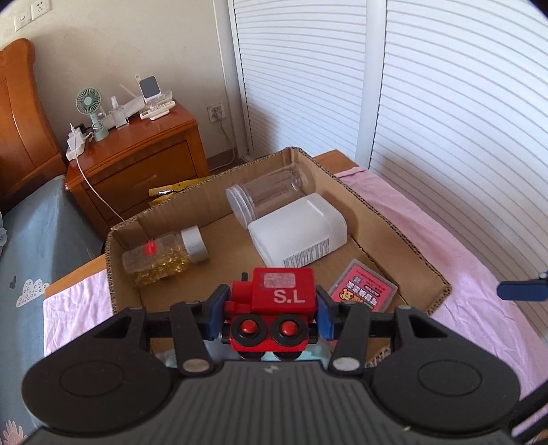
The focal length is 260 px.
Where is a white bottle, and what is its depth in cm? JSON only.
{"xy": [307, 229], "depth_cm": 24.2}
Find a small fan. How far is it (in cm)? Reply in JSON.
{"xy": [88, 101], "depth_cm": 64.5}
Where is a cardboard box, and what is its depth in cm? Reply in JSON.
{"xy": [375, 241], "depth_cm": 23.8}
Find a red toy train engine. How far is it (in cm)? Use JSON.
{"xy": [269, 311], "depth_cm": 12.1}
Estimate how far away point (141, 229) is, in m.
0.27
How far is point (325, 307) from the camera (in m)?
0.11
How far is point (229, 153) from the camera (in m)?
1.36
